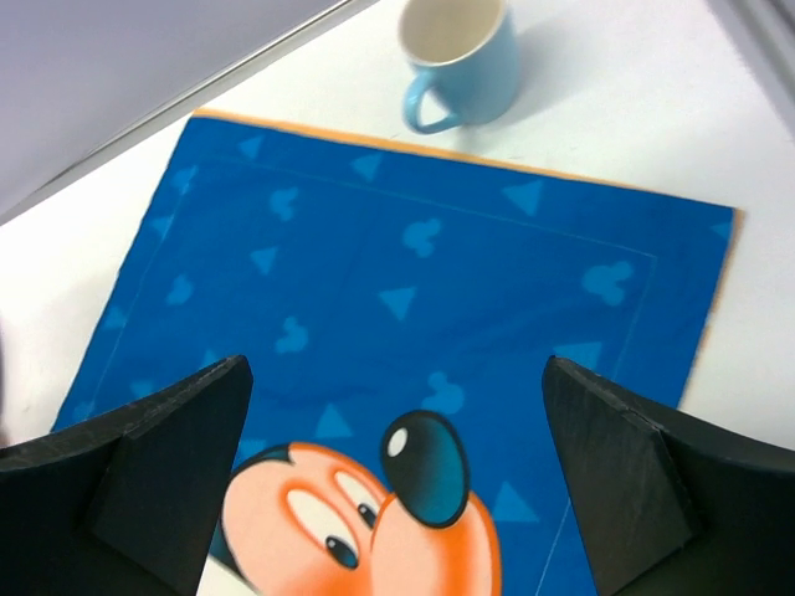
Only counting the approach direction, the ceramic mug is forward of the fingertip plane by 308 millimeters.
With the gripper as reference, the ceramic mug sits to the right.
The arm's lateral step to align the jaws with the blue Mickey Mouse placemat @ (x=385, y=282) is 8 millimeters to the left.
Counting only the direction the gripper points, the blue Mickey Mouse placemat is ahead of the jaw tips by 209 millimeters.
